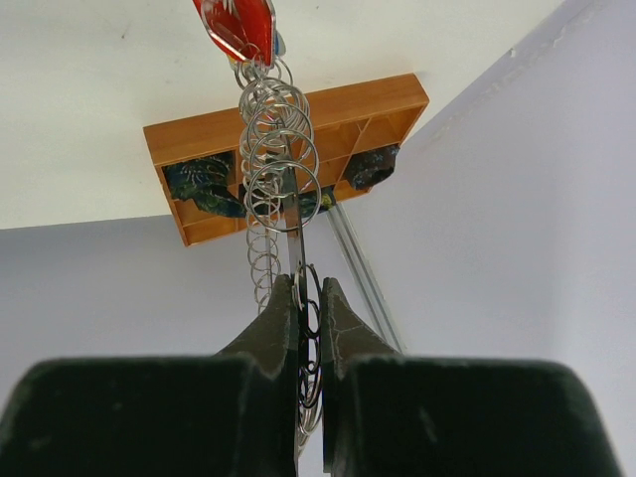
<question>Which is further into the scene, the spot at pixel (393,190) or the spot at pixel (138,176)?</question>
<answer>The spot at pixel (393,190).</answer>
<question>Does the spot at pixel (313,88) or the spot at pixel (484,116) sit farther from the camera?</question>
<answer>The spot at pixel (484,116).</answer>
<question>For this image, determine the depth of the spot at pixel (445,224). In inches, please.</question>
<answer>27.3 inches.</answer>
